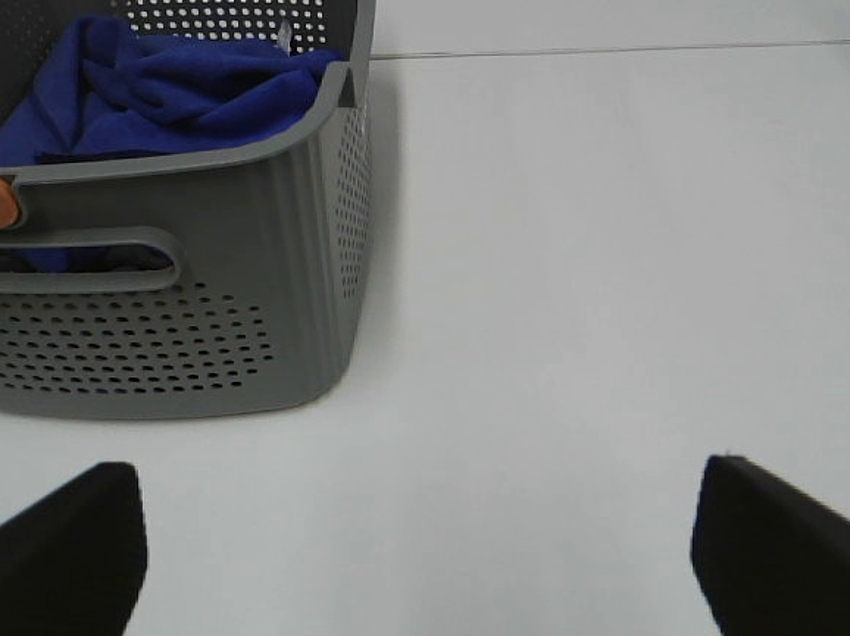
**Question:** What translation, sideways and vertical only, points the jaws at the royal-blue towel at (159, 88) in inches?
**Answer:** Left 6.6 in / up 1.7 in

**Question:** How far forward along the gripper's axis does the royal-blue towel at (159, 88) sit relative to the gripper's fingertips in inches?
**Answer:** About 16.2 in

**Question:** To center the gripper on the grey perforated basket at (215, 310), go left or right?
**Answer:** Left

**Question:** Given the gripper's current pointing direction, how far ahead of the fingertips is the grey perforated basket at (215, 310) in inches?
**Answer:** About 9.0 in

